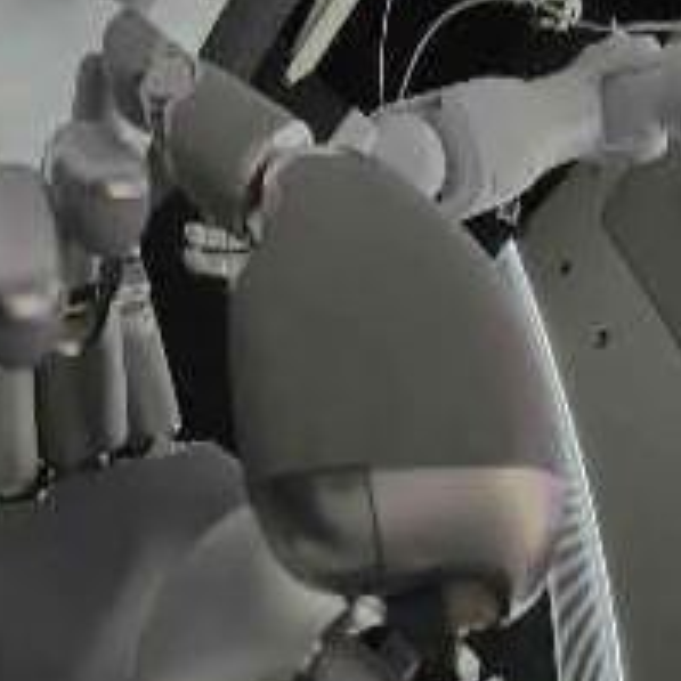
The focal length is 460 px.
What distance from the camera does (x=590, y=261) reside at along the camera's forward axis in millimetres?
2559

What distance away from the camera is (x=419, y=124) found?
411 mm

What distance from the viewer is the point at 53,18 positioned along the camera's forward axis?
130 millimetres

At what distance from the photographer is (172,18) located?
0.229 meters

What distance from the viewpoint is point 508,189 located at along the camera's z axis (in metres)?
0.459

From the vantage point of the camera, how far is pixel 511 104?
454 millimetres

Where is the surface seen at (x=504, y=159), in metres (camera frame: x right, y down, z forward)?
(0.172, -0.135, 0.452)

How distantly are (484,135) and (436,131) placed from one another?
51 millimetres

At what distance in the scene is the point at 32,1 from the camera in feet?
0.370

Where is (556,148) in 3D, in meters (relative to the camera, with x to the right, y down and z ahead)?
(0.246, -0.150, 0.480)

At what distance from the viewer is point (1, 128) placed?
0.473 feet

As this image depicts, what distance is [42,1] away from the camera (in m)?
0.118

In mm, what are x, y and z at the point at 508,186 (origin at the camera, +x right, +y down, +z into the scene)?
(176, -115, 461)
